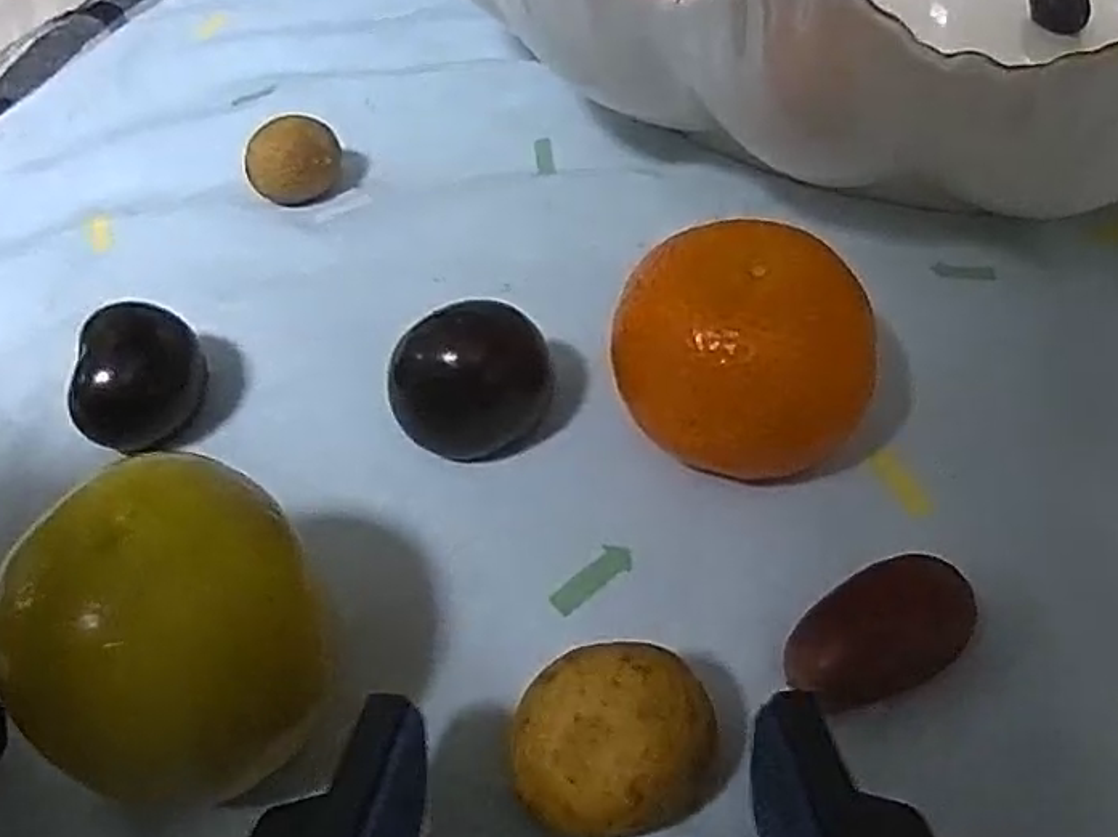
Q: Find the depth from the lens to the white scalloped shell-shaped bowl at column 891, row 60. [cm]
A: 15.1 cm
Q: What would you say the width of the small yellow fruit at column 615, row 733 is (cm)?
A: 2.6 cm
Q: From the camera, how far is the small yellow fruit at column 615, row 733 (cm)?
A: 11.6 cm
